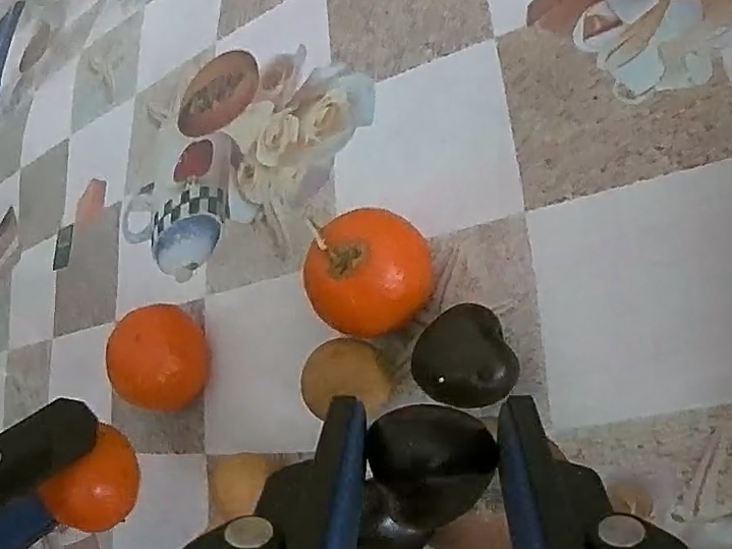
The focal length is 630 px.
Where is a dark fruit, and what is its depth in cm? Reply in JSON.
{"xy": [464, 362], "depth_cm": 15.3}
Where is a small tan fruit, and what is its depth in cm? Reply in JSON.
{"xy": [345, 366], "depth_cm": 16.9}
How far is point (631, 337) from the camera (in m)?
0.151
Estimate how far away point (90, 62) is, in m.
0.332
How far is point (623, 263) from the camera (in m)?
0.157
